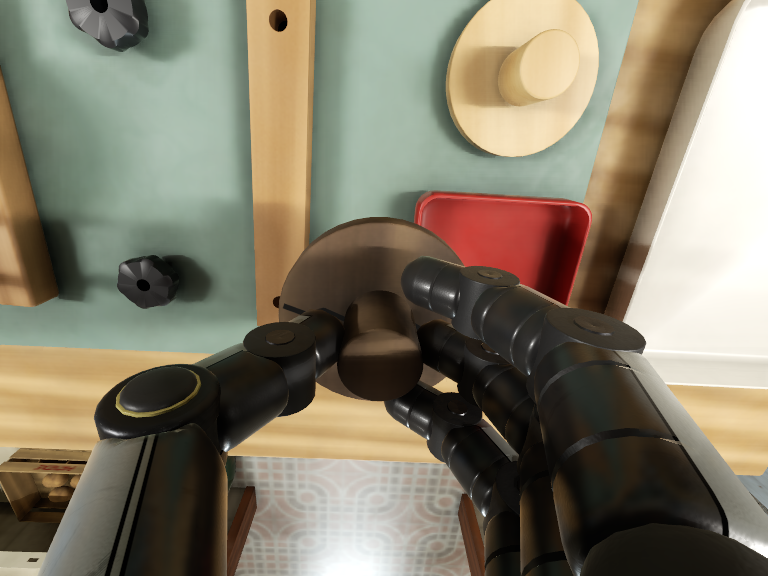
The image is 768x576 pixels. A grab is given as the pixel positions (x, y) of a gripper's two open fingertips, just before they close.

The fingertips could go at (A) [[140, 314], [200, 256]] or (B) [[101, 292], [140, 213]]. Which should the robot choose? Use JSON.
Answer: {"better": "A", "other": "slips"}

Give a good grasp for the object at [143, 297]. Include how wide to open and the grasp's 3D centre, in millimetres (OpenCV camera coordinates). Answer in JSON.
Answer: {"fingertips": [[129, 244], [184, 307]], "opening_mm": 68, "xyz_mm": [-198, -10, 303]}

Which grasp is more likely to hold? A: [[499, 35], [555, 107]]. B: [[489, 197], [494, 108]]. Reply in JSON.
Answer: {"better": "A", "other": "finger_hits_object"}

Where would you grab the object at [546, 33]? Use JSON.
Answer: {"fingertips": [[517, 25], [536, 119]]}

